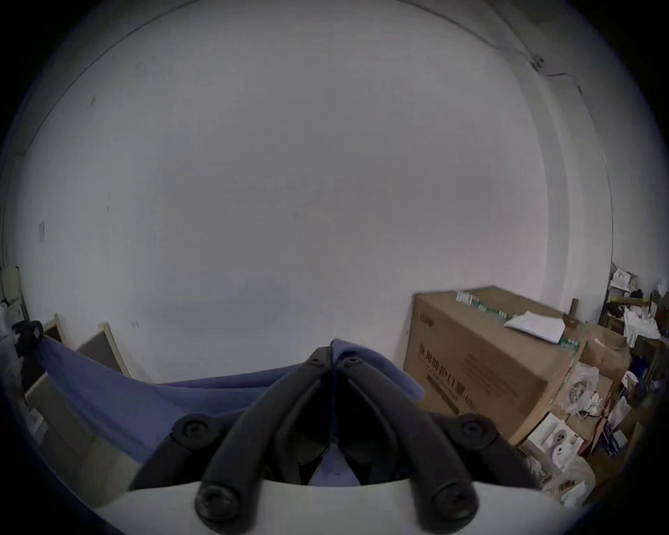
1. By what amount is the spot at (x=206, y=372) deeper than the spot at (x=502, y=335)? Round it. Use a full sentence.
The distance from the camera to the spot at (x=206, y=372) minus the distance to the spot at (x=502, y=335) comes out to 29 centimeters.
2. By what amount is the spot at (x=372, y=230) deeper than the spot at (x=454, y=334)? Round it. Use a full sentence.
The distance from the camera to the spot at (x=372, y=230) minus the distance to the spot at (x=454, y=334) comes out to 15 centimeters.
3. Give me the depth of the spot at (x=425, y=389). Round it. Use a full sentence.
The depth at the spot at (x=425, y=389) is 64 centimeters.
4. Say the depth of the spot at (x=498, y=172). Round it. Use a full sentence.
Along the camera's viewing axis, the spot at (x=498, y=172) is 68 centimeters out.
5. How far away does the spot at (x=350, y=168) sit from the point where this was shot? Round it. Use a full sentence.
The depth at the spot at (x=350, y=168) is 61 centimeters.
